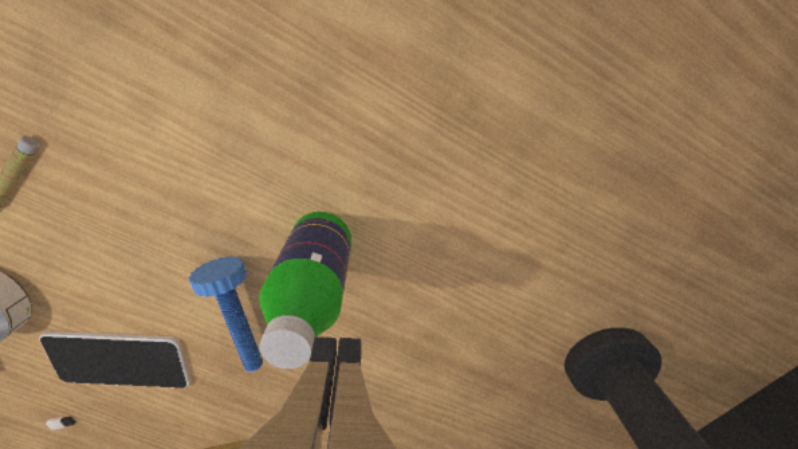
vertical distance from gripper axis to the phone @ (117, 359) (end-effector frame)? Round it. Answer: 22 cm down
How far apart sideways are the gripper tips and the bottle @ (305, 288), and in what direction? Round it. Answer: 3 cm to the left
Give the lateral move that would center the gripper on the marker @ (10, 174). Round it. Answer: 30 cm to the left
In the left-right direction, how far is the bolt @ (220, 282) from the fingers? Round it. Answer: 12 cm to the left
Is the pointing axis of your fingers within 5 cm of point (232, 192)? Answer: no
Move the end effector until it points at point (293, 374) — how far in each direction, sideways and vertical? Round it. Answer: 8 cm to the left and 25 cm down
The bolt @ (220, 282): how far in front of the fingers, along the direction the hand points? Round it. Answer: 16 cm
